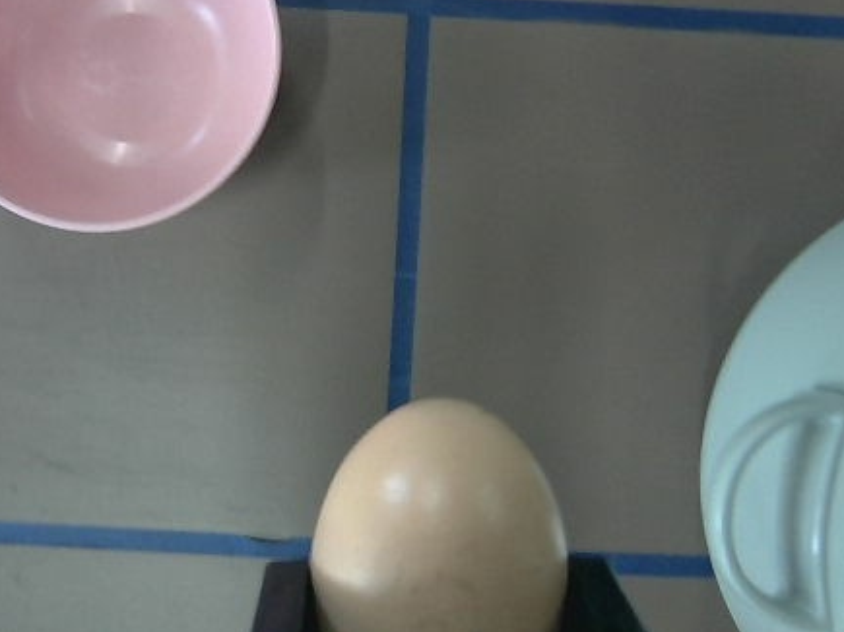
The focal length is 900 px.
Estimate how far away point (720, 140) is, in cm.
38.3
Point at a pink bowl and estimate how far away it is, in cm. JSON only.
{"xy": [97, 39], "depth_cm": 37.3}
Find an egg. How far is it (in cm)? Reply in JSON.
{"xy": [439, 543], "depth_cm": 13.5}
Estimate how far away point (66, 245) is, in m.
0.383
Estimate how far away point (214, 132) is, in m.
0.362
